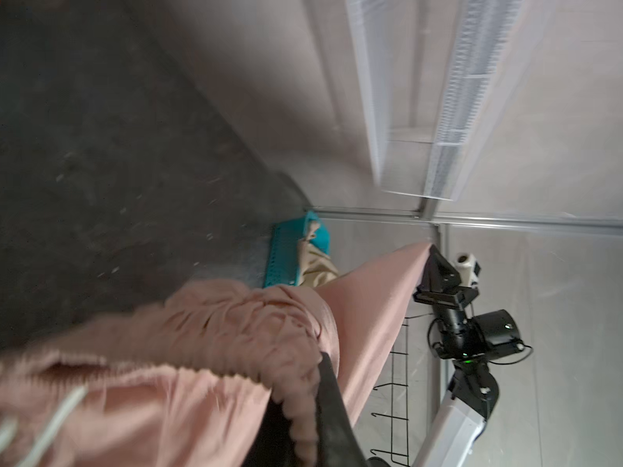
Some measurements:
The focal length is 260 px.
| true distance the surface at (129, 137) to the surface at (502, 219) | 905 millimeters |
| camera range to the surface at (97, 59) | 279 millimeters |
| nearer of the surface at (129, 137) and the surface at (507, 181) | the surface at (129, 137) |
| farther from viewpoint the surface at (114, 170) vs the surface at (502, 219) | the surface at (502, 219) |
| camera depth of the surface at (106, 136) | 295 millimeters |
